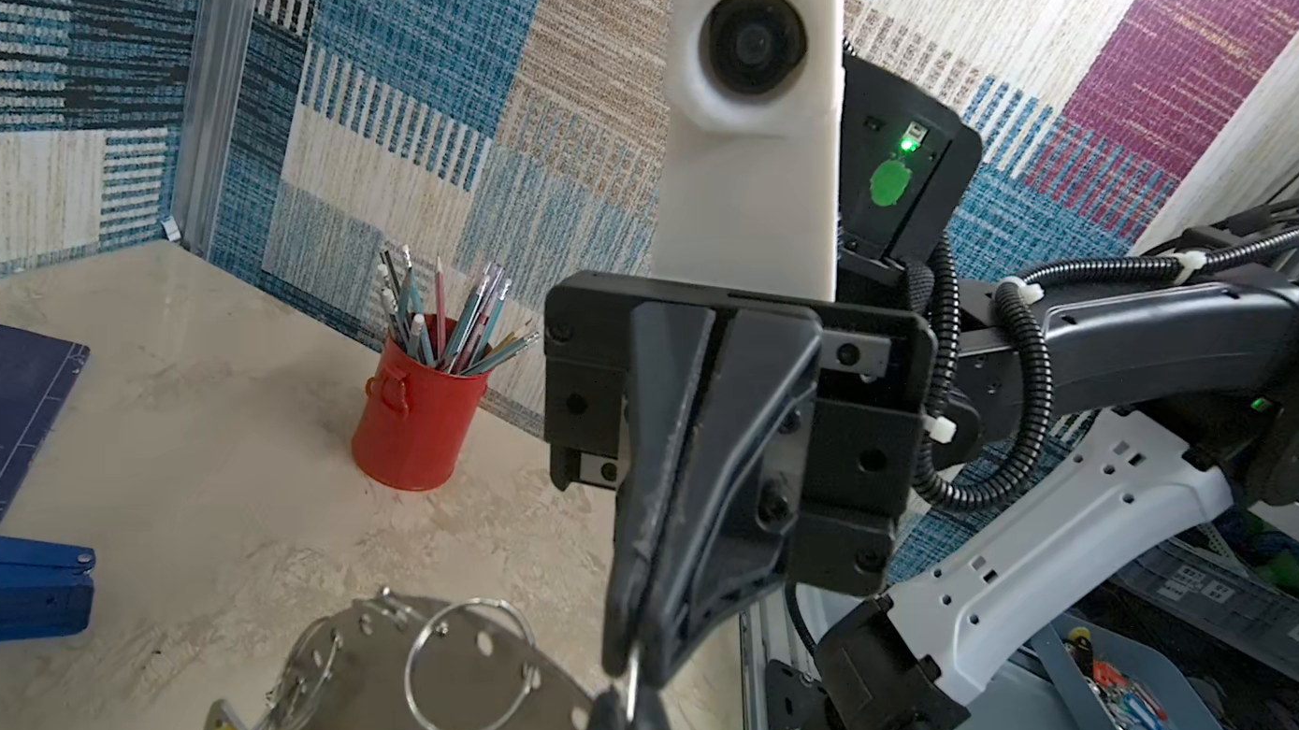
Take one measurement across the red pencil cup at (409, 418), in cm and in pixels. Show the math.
Actual size ≈ 8.4 cm
Edges: (365, 401), (463, 440)
Apparent size = sqrt((463 - 365)^2 + (440 - 401)^2) = 105 px
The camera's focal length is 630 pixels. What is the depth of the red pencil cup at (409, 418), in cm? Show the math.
Depth = focal length * actual size / apparent size = 630 * 8.4 / 105 = 50.4 cm
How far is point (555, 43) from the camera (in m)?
0.620
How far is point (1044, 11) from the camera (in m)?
0.553
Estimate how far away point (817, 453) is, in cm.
16.9
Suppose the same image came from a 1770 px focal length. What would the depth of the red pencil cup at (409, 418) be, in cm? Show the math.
Depth = focal length * actual size / apparent size = 1770 * 8.4 / 105 = 141.6 cm
